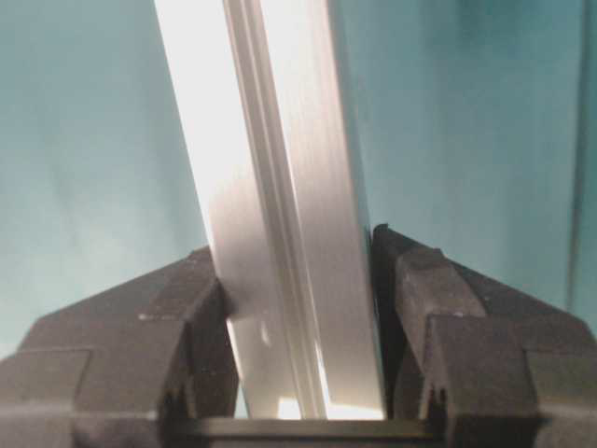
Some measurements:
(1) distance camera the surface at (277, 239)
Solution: 5 in
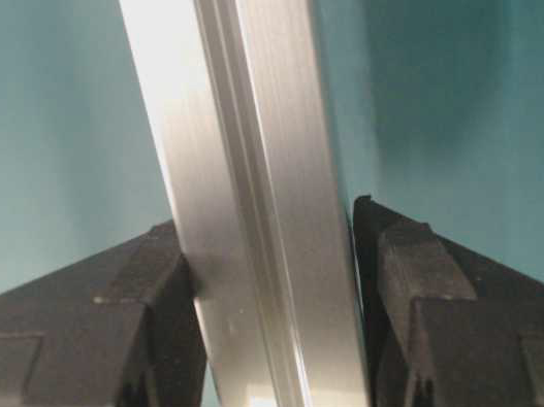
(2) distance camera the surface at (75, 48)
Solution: 9 in
